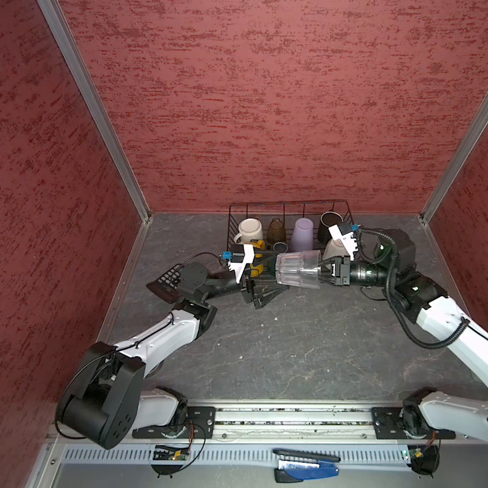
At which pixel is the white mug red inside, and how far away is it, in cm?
(249, 229), 104.6 cm
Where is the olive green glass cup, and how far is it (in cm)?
(276, 230), 105.4 cm
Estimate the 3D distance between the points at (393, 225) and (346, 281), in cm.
71.5
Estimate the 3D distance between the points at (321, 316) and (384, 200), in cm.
58.5
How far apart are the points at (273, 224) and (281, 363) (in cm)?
47.1
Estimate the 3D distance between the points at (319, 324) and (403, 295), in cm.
41.7
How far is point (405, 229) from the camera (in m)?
1.20
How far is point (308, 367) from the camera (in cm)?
84.8
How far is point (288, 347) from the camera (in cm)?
88.2
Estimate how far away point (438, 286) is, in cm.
55.7
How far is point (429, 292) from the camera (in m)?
0.55
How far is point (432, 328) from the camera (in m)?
0.52
